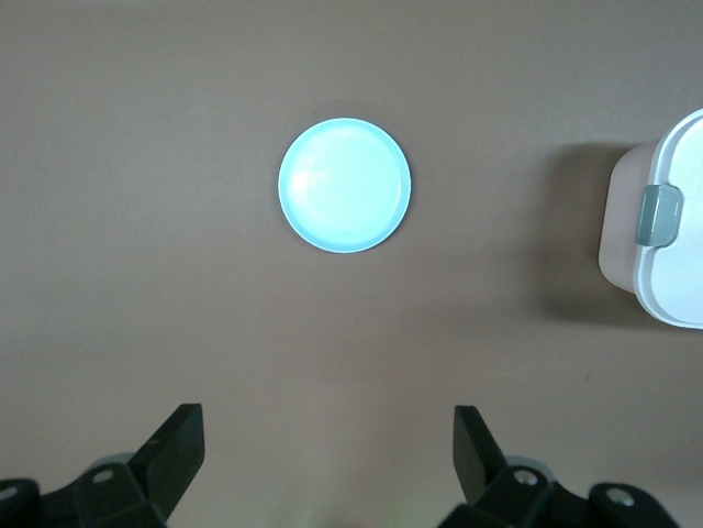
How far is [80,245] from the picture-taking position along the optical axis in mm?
641

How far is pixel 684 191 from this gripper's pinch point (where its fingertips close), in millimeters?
476

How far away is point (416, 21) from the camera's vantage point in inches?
22.72

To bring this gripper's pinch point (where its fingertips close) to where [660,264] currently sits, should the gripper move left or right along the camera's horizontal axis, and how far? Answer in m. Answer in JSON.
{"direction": "right", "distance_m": 0.341}

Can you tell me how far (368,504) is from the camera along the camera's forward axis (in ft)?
2.242

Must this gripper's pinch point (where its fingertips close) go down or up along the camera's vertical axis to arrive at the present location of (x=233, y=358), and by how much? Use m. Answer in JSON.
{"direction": "down", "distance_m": 0.076}

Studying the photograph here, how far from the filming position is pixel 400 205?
602 mm

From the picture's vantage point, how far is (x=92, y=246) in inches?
25.20

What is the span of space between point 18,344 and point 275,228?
0.455 metres

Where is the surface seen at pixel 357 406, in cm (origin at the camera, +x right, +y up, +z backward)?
(0.4, -21.3, -66.0)

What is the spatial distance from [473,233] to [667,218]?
232 millimetres

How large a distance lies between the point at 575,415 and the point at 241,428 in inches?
20.46

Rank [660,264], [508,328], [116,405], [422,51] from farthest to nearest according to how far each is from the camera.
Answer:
[116,405] → [508,328] → [422,51] → [660,264]

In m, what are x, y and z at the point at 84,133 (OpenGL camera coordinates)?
(-0.396, 0.197, -0.616)

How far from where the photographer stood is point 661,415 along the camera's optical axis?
643 millimetres

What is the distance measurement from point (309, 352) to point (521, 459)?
1.216ft

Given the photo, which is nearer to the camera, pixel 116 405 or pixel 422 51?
pixel 422 51

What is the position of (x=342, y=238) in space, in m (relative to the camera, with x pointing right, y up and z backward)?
(-0.018, 0.044, -0.617)

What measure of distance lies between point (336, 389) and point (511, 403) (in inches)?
10.57

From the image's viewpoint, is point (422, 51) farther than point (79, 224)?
No

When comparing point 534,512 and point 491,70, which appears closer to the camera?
point 534,512

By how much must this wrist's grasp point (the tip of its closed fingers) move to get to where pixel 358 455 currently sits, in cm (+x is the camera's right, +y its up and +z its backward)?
(1.6, -23.4, -50.8)

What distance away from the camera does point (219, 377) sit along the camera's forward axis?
662mm

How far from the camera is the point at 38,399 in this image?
2.228 ft

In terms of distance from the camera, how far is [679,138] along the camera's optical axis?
17.31 inches

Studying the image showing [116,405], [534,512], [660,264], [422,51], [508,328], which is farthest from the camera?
[116,405]

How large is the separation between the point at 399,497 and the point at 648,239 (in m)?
0.520
